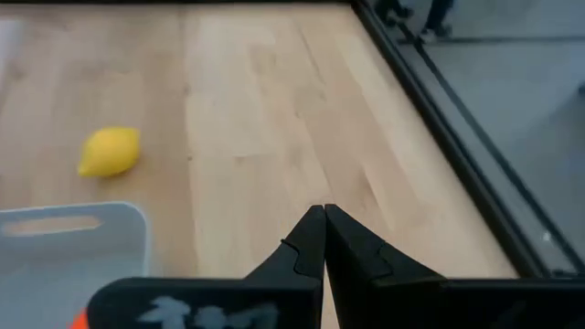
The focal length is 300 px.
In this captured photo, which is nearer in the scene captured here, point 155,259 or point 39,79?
point 155,259

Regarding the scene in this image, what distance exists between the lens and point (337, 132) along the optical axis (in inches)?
14.44

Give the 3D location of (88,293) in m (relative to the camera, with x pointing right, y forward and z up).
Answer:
(-0.165, 0.231, -0.104)

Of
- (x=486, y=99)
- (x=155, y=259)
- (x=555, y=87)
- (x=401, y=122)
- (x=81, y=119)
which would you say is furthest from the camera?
(x=555, y=87)

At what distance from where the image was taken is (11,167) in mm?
275

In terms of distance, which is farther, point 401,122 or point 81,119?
point 401,122

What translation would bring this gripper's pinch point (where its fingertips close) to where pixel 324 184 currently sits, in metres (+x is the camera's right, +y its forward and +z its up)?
(0.024, 0.222, -0.004)

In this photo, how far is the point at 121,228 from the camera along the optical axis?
0.735 ft

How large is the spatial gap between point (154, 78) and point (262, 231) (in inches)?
9.28

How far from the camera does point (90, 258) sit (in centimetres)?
24.5

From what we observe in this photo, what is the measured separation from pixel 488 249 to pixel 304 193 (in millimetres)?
210

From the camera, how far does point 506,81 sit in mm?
1951

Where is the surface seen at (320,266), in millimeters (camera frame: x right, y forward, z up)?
(6, 61, -21)

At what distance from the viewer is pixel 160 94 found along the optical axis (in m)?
0.349

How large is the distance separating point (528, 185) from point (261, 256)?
1.711 metres

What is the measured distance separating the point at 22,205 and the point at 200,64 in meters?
0.244

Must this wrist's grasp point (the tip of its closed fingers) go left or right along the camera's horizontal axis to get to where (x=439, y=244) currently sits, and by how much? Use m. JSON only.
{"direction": "right", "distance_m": 0.147}

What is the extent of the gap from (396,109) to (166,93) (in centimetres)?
30.1

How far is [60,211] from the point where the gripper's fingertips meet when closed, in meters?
0.190

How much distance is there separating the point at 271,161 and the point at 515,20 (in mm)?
3174

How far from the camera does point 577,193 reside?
150.2 centimetres

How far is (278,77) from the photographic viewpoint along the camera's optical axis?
0.401m

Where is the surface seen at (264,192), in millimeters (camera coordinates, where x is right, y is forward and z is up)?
(-31, 314, -30)

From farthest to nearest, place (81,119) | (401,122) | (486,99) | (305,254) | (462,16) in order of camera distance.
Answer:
(462,16), (486,99), (401,122), (81,119), (305,254)

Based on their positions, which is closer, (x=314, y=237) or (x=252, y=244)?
(x=314, y=237)

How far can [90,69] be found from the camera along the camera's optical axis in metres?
0.348

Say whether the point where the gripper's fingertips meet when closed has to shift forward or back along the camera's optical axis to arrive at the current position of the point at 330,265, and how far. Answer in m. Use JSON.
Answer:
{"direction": "back", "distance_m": 0.023}
